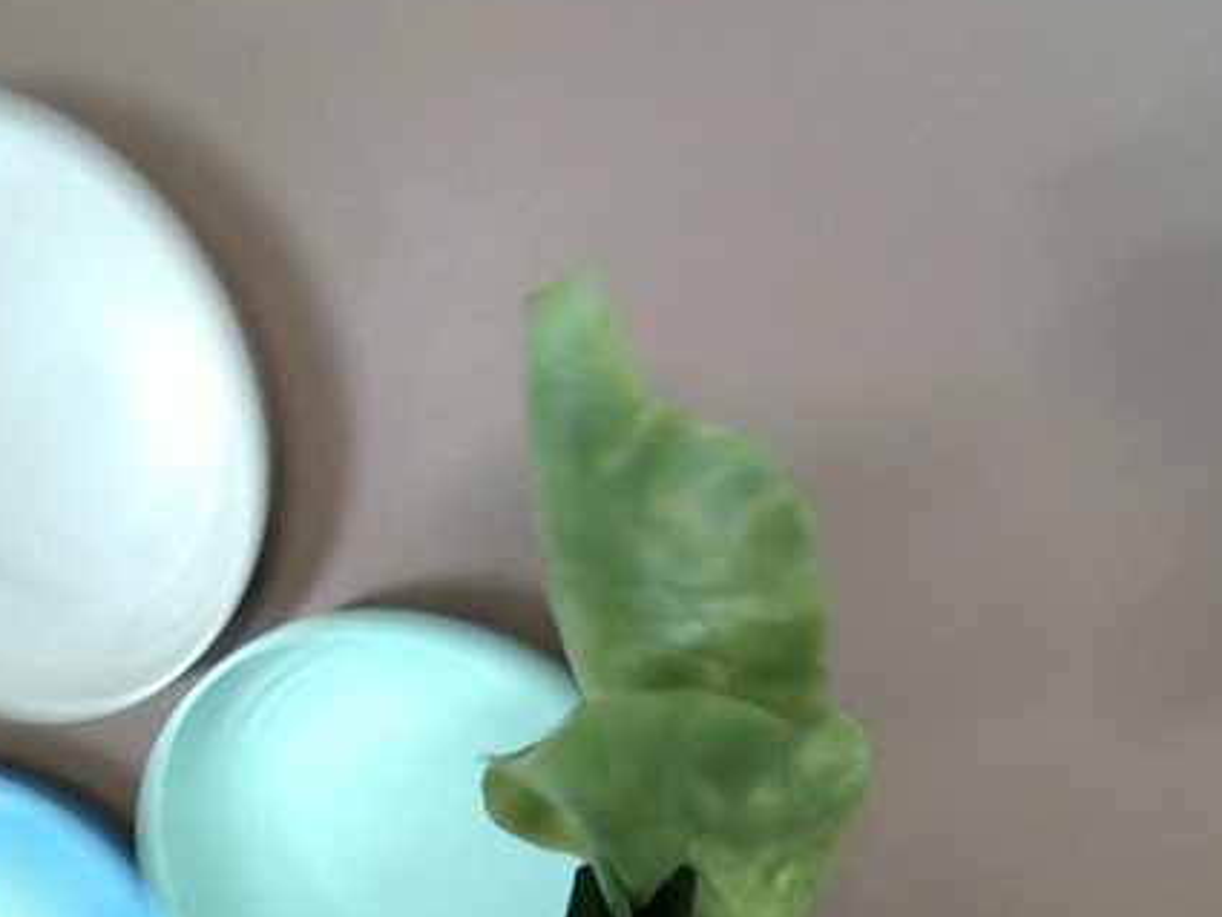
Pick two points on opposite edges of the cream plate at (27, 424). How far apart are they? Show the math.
Real size ≈ 19.9 cm
Edge pixels: (24, 99), (24, 717)
Apparent size = 717 - 99 = 618 px
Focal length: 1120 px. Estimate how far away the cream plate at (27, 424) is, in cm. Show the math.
Distance from the camera = focal length · real size / apparent size = 1120 · 19.9 / 618 = 36.1 cm
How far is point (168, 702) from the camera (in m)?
0.37
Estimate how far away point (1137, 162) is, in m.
0.27
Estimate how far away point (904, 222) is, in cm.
28.7
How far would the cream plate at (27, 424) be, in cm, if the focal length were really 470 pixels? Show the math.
Distance from the camera = focal length · real size / apparent size = 470 · 19.9 / 618 = 15.1 cm
